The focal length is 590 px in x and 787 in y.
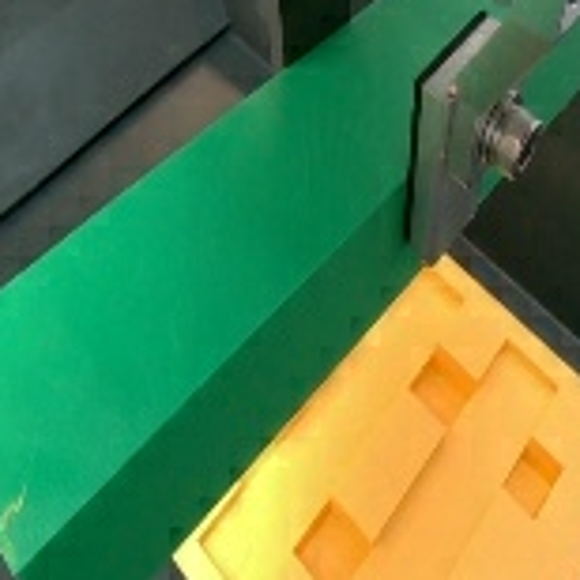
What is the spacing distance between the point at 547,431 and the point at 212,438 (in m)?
0.298

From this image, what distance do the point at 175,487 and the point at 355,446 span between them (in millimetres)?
267

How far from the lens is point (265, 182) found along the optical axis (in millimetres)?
121

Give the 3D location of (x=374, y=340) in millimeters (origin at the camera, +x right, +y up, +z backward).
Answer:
(57, -26, -391)

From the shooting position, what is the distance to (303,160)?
0.124 metres

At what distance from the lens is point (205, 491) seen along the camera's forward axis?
0.113m

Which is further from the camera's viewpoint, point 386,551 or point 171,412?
point 386,551

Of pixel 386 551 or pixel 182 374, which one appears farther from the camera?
pixel 386 551

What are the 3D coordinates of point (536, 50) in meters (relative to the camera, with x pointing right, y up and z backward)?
(0.047, 0.034, -0.108)

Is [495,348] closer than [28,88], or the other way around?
[495,348]

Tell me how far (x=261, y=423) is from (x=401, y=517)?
9.71 inches

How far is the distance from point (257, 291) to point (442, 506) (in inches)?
10.71

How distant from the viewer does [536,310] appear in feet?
1.451

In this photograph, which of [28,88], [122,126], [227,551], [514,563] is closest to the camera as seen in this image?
[514,563]

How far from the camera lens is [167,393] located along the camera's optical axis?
0.098 m

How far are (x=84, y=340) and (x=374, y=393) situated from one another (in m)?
0.289

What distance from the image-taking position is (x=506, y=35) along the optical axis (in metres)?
0.109

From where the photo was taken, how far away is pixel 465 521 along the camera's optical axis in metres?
0.337

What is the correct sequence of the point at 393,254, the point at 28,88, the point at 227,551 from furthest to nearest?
the point at 28,88 > the point at 227,551 > the point at 393,254

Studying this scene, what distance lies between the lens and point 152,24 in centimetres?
55.2

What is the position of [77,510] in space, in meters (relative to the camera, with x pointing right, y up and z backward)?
(-0.031, -0.024, -0.089)

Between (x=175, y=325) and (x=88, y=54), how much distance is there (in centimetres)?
48.0

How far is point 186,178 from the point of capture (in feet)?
0.400
